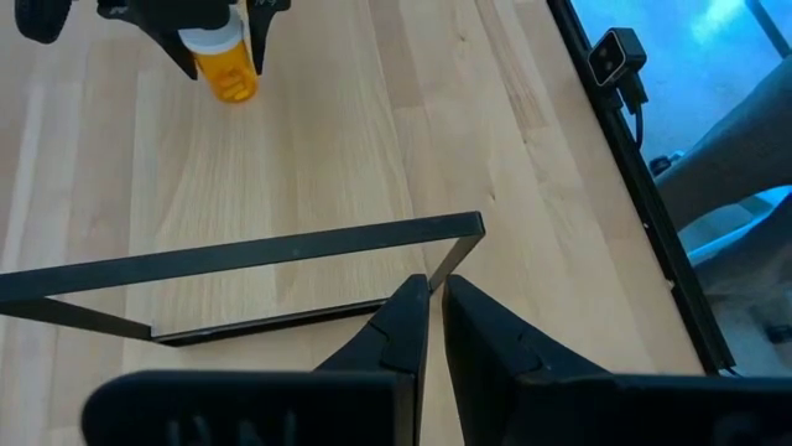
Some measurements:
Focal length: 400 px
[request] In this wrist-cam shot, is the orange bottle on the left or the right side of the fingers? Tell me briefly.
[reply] Confirmed: left.
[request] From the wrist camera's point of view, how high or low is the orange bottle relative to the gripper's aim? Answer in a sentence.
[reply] The orange bottle is 0.08 m up.
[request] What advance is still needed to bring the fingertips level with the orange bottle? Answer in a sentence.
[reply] That'd be 0.22 m.
